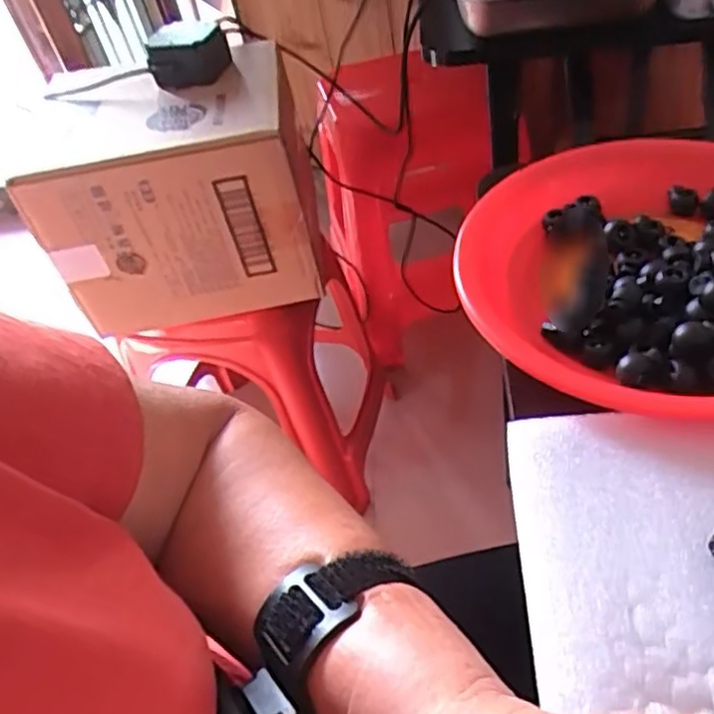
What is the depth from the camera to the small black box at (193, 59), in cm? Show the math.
Opposite edges: (146, 55), (231, 55)
Physical size parallel to the image plane ≈ 9.9 cm
Size in pixels = 231 - 146 = 85 px
Focal length ≈ 700 px
Depth = focal length × physical size / size in pixels = 700 × 9.9 / 85 = 81.5 cm
